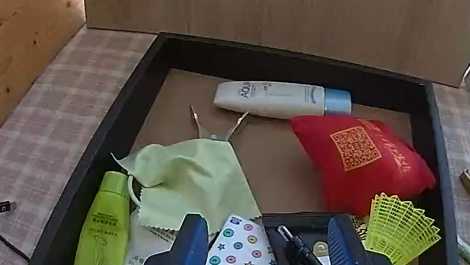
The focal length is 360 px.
depth from camera for the black tray at (372,88)
A) 0.391m
B) 0.250m
Answer: A)
Tell which is farther away: the light green cloth at (198,177) or the white lotion tube at (263,98).
A) the light green cloth
B) the white lotion tube
Answer: B)
Roughly how long would you say the white lotion tube at (263,98) is?
A) 0.036m
B) 0.142m
C) 0.282m
D) 0.071m
Answer: B)
How far apart, point to point, are the black tray at (372,88) and the white lotion tube at (263,98)?
A) 0.128m
B) 0.193m
Answer: A)
